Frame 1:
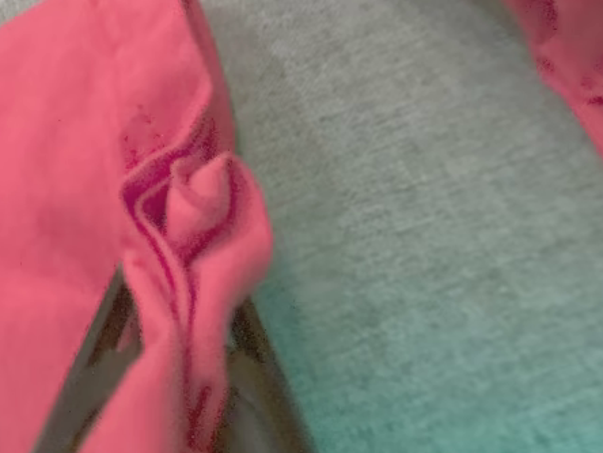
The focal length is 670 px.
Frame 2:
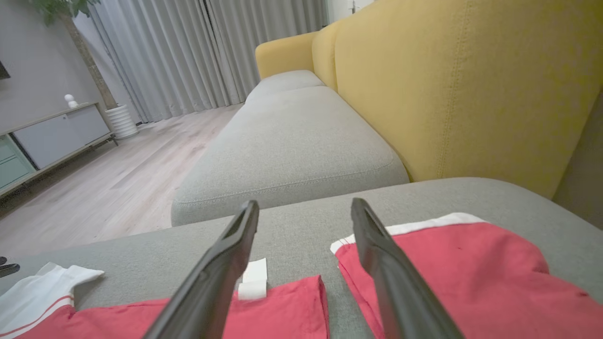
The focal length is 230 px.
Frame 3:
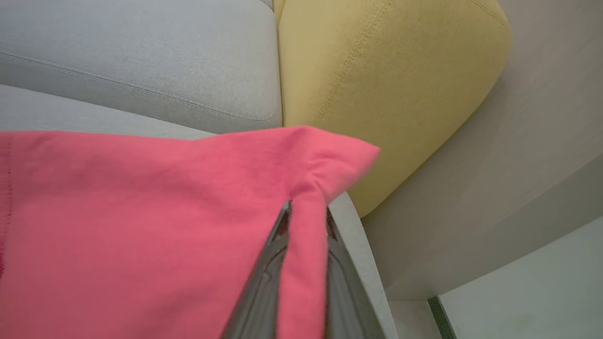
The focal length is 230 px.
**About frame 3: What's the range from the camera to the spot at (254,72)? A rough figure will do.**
58 centimeters

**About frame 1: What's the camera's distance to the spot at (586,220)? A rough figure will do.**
10 centimeters

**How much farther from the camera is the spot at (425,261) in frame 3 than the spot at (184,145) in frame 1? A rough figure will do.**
40 centimeters

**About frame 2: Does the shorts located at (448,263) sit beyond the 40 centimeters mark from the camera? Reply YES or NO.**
NO

